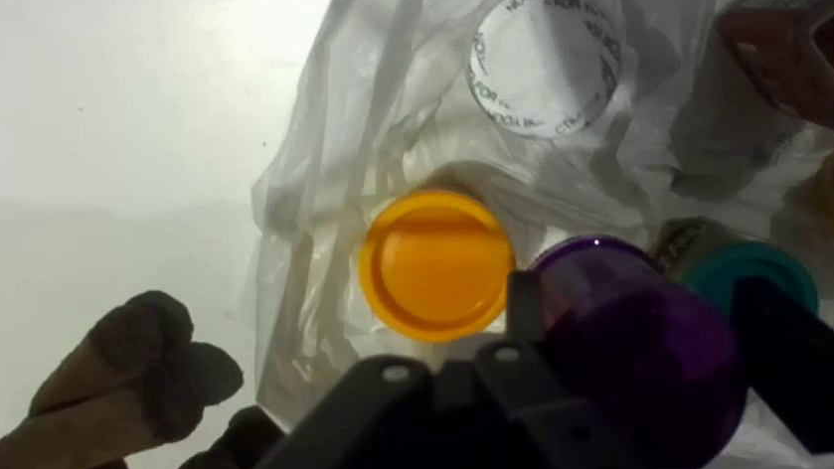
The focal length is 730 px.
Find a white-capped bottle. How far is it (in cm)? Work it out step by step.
Pixel: (546, 57)
Endpoints: (476, 27), (612, 98)
Span in pixels = √((612 - 476)² + (98 - 27)²) = 153 px
Actual span ≈ 4.0 cm
Depth = focal length × actual span / span in pixels = 730 × 4.0 / 153 = 19.1 cm
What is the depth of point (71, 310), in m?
0.294
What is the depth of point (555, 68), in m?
0.190
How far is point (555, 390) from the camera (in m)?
0.113
